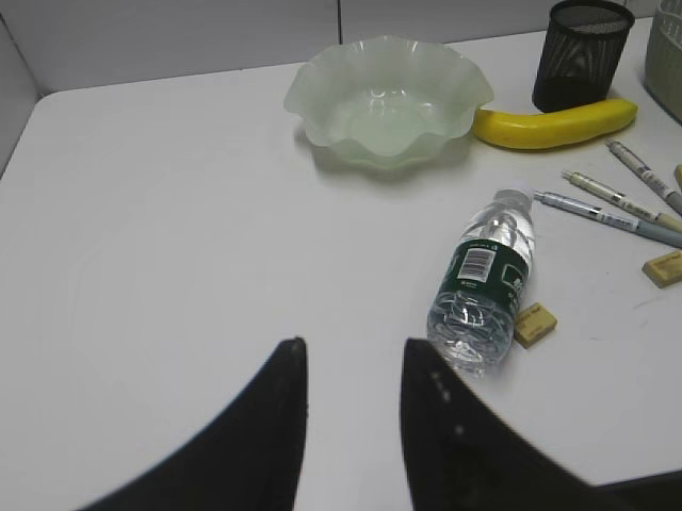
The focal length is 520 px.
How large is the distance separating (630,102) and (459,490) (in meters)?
0.589

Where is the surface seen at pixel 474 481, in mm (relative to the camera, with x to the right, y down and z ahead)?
(17, 31, 67)

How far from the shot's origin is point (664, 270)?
421 mm

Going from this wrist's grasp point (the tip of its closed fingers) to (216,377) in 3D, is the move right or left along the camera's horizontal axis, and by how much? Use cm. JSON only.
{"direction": "left", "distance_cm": 9.5}

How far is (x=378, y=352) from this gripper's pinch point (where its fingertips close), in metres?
0.283

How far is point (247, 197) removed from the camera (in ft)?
1.718

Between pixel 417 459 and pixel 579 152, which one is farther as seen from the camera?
pixel 579 152

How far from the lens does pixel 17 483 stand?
34.4 centimetres

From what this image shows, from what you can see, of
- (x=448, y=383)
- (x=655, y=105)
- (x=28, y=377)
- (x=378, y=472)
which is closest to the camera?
(x=448, y=383)

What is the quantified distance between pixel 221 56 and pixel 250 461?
26.71 inches

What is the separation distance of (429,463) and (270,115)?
0.569 meters

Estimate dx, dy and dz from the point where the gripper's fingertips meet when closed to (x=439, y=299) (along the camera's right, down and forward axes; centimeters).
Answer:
(6.6, 1.3, 24.3)

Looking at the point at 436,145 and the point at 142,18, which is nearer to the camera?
the point at 436,145

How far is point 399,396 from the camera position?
14.64 inches

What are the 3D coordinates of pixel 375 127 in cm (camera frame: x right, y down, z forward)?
(3.8, -12.2, 59.0)

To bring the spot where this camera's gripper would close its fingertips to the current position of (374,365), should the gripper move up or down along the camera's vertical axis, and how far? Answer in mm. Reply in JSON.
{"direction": "down", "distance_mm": 65}

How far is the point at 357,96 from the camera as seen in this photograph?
2.054 feet

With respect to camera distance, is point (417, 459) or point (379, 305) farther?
point (379, 305)

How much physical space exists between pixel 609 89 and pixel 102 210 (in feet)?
1.882

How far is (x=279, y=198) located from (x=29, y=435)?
0.920 ft

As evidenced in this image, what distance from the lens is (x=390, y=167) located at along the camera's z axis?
1.768ft

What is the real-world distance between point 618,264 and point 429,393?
41.2 cm

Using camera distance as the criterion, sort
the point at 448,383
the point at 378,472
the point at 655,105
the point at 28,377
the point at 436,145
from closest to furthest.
the point at 448,383
the point at 378,472
the point at 28,377
the point at 436,145
the point at 655,105

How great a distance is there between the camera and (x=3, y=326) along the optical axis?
1.417 ft

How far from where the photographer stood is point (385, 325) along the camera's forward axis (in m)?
0.413

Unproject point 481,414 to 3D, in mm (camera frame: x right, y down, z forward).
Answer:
(23, 29, 85)

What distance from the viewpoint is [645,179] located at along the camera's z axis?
0.507 meters
